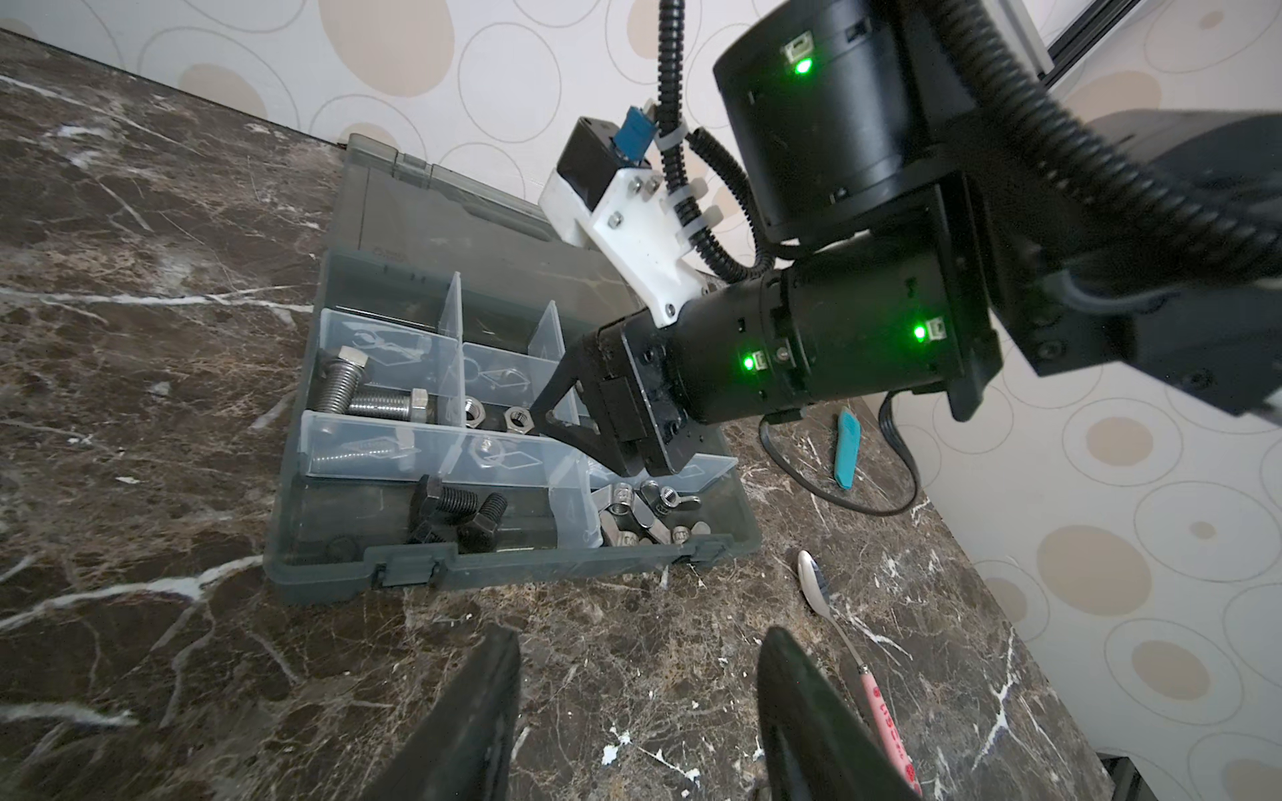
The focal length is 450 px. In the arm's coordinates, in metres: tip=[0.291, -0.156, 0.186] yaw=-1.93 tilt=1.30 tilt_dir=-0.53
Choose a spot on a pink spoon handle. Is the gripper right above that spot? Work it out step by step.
Pink spoon handle: pixel (888, 732)
Going straight down, the gripper lands at: (421, 779)
Offset right in the image ≈ 0.331 m
Offset up in the image ≈ 0.043 m
Image right, in the arm's axes = (cos(yaw), sin(yaw)) = (cos(-1.93), sin(-1.93)) = (-0.352, -0.936)
Image up, in the arm's axes = (-sin(yaw), cos(yaw)) = (0.936, -0.352)
Move = offset right × image right + offset up × image up = 0.331 × (-0.352, -0.936) + 0.043 × (0.936, -0.352) = (-0.076, -0.325) m
Target = tip + move = (0.291, -0.156) + (-0.076, -0.325) = (0.215, -0.481) m
Length of the move = √((-0.076)² + (-0.325)²) = 0.334 m
Lined up (within 0.02 m)? 0.334 ≥ 0.02, so no
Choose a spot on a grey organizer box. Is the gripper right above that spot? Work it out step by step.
Grey organizer box: pixel (456, 290)
Going straight down, the gripper lands at: (421, 779)
Offset right in the image ≈ -0.067 m (measured in the arm's xy plane; from this camera angle, the point appears right of the landing spot)
Offset up in the image ≈ 0.235 m
Image right, in the arm's axes = (cos(yaw), sin(yaw)) = (cos(-1.93), sin(-1.93)) = (-0.352, -0.936)
Image up, in the arm's axes = (-sin(yaw), cos(yaw)) = (0.936, -0.352)
Move = offset right × image right + offset up × image up = -0.067 × (-0.352, -0.936) + 0.235 × (0.936, -0.352) = (0.244, -0.020) m
Target = tip + move = (0.291, -0.156) + (0.244, -0.020) = (0.535, -0.176) m
Length of the move = √(0.244² + (-0.020)²) = 0.245 m
Lined up (within 0.02 m)? 0.245 ≥ 0.02, so no
